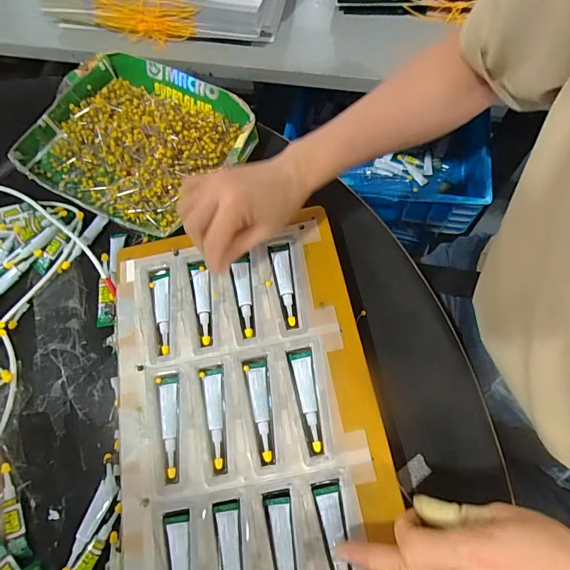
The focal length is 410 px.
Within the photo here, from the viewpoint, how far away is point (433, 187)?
0.841m

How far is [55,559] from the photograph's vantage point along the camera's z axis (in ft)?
1.191

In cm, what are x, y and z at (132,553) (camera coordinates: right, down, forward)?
(-12.3, 21.7, 32.7)

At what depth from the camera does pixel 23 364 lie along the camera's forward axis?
446 millimetres

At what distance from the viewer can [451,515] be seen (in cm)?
27.6

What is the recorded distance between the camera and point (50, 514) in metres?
0.383

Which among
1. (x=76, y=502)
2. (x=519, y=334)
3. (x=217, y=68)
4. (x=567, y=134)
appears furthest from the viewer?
(x=217, y=68)

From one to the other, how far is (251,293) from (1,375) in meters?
0.283

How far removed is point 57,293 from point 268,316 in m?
0.260

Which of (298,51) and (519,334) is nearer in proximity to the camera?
(519,334)

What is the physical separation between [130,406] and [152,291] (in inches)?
4.54

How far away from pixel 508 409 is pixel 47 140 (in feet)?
2.112

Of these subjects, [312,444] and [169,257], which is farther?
[169,257]

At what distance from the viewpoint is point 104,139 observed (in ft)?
1.739

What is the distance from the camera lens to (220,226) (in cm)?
34.1

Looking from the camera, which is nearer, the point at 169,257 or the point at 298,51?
the point at 169,257

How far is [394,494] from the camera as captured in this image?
320 mm

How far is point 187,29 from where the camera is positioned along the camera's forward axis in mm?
583

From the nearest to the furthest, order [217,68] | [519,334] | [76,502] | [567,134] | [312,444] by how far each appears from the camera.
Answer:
[567,134], [519,334], [312,444], [76,502], [217,68]

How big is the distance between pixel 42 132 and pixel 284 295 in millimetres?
419

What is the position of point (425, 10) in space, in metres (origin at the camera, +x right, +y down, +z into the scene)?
(0.198, -0.388, 0.573)

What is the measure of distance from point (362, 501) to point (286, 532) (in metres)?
0.066

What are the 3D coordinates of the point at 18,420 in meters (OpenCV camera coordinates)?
(-0.276, 0.140, 0.419)
